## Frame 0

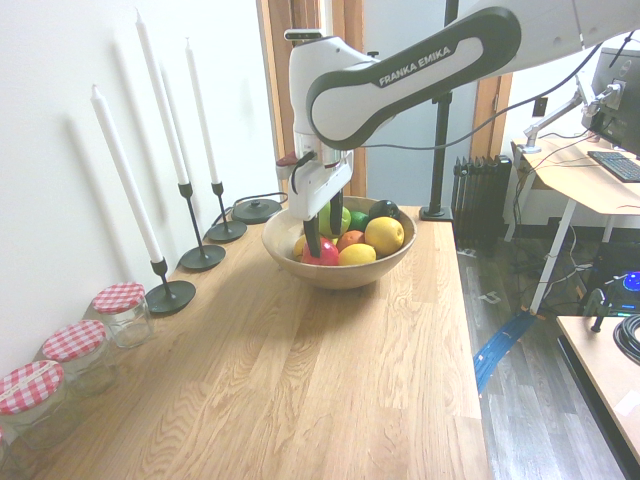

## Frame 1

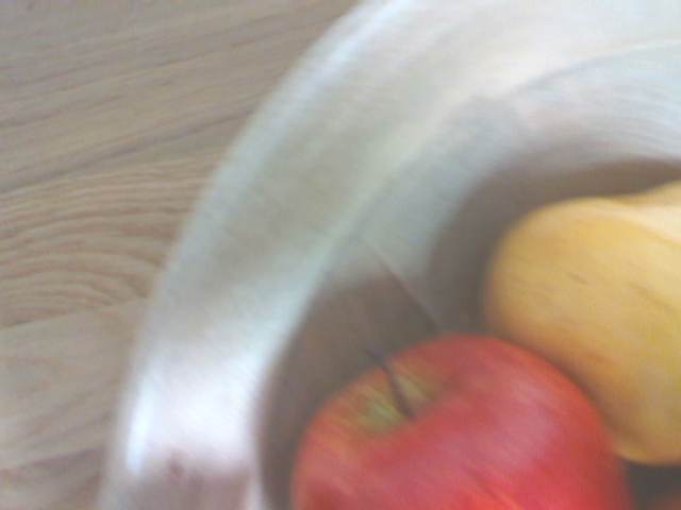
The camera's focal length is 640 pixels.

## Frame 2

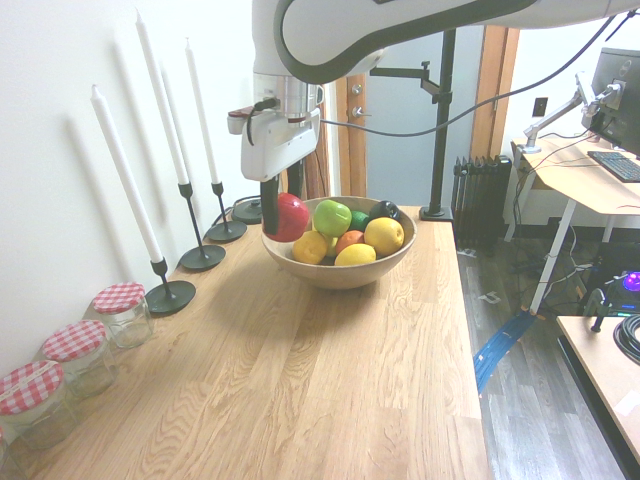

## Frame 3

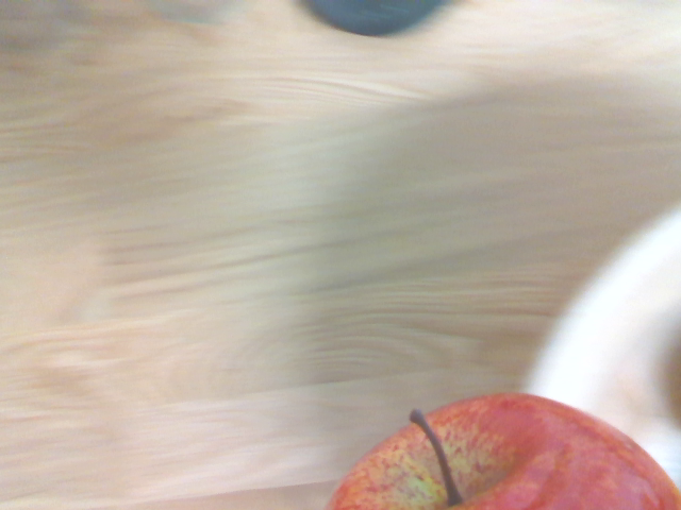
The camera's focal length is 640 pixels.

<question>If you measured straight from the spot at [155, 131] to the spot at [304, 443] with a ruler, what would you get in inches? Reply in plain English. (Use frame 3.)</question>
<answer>My estimate is 7.8 inches.</answer>
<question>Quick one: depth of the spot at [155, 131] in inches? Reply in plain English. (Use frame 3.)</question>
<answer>It's 14.9 inches away.</answer>
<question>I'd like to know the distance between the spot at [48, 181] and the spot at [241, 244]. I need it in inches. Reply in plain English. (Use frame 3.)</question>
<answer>Estimated: 4.7 inches.</answer>
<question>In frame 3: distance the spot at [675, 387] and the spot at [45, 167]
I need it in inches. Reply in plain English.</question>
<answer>roughly 14.5 inches</answer>
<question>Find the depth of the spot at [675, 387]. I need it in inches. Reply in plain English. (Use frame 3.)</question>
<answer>Estimated at 13.3 inches.</answer>
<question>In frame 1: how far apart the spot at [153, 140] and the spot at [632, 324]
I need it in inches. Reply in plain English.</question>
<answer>Roughly 7.3 inches.</answer>
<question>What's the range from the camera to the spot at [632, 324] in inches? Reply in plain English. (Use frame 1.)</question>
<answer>7.3 inches.</answer>
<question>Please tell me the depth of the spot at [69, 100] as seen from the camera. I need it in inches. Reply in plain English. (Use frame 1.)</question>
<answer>It's about 10.2 inches away.</answer>
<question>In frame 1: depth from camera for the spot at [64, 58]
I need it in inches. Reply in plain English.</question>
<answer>The spot at [64, 58] sits about 10.2 inches away.</answer>
